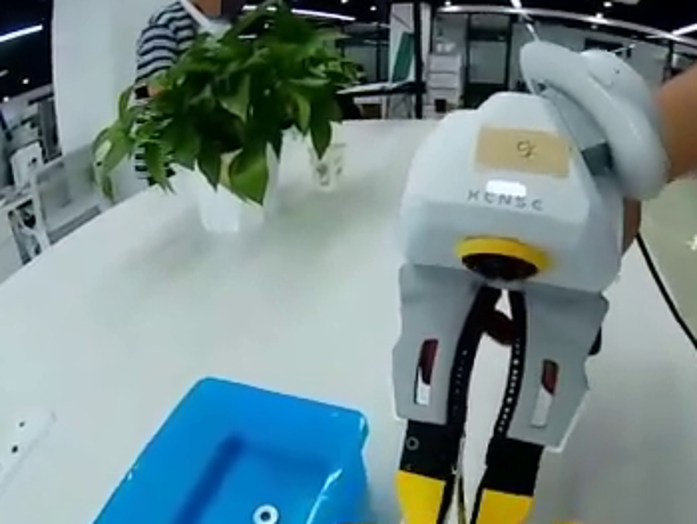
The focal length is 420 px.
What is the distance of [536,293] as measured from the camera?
0.488 ft

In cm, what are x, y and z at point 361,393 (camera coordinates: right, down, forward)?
(0.8, 9.7, 30.3)

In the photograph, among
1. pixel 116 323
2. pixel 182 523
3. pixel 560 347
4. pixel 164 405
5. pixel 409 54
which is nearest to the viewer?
pixel 560 347

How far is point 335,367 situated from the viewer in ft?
1.10

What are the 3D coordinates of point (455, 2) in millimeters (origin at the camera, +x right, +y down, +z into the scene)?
(1260, -3983, 5393)

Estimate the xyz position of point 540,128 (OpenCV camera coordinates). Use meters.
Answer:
(0.050, -0.039, 0.104)

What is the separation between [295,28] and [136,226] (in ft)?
1.61

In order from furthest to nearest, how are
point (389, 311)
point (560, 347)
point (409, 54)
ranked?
point (409, 54)
point (389, 311)
point (560, 347)

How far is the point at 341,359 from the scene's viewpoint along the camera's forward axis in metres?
0.34

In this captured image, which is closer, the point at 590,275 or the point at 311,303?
the point at 590,275

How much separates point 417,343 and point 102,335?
421 mm

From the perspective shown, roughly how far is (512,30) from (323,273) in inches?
250.94

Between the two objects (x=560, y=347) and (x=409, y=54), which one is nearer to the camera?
(x=560, y=347)

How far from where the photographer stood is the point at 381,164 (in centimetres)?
96.0

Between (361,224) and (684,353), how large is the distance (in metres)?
0.45

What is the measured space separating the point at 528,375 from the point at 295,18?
0.59 meters

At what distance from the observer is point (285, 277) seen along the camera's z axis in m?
0.49

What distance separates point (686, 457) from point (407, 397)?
0.21m

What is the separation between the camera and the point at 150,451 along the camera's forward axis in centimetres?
21.0

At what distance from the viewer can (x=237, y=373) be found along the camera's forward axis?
34.3 centimetres

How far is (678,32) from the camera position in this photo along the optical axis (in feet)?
13.42

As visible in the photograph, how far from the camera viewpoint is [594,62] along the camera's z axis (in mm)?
98

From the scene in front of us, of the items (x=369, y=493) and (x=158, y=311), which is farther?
(x=158, y=311)
